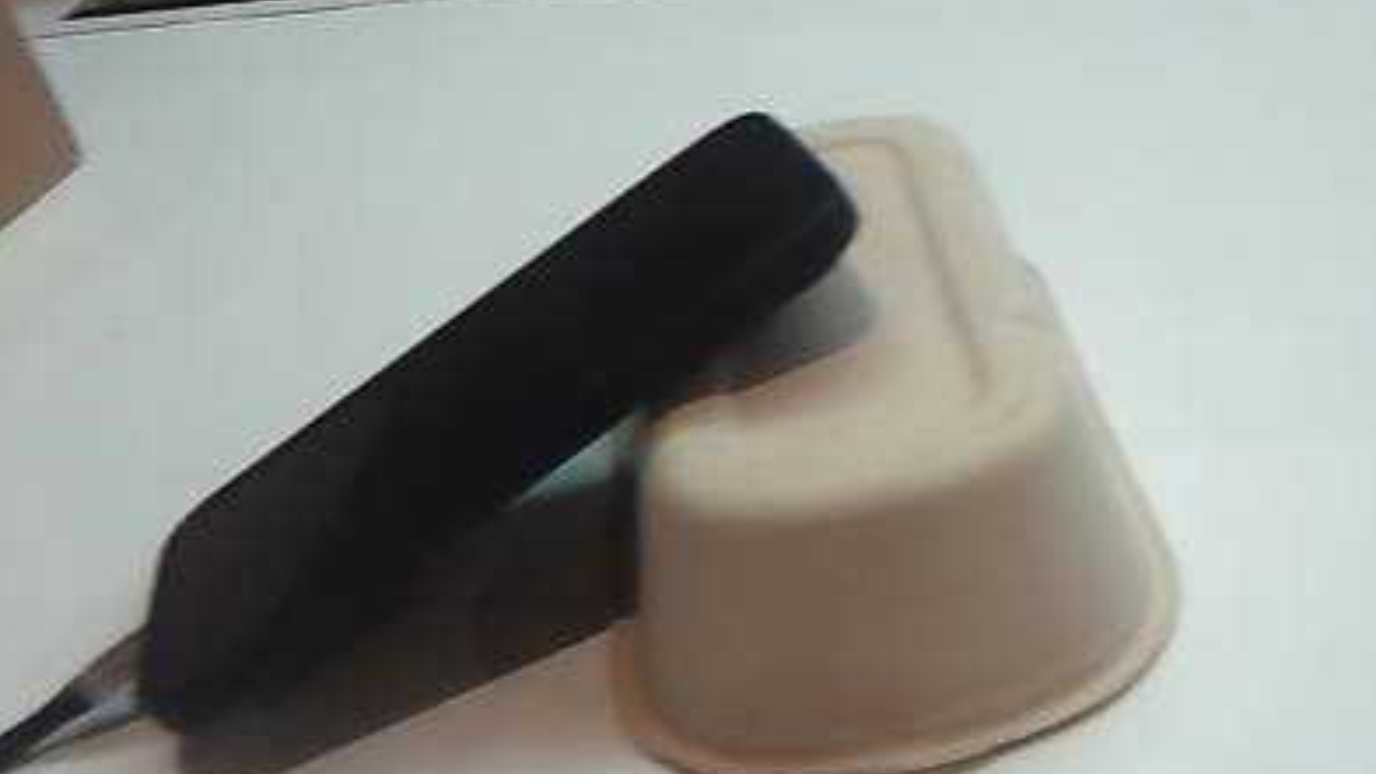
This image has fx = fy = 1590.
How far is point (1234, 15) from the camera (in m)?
0.54
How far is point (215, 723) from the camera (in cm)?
30.6
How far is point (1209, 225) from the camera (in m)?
0.43
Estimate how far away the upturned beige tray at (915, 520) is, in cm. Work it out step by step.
True size ≈ 9.3 cm
Opposite edges: (639, 570), (1081, 360)
Apparent size = √((1081 - 639)² + (570 - 360)²) = 489 px
Depth = focal length × true size / apparent size = 1590 × 9.3 / 489 = 30.2 cm
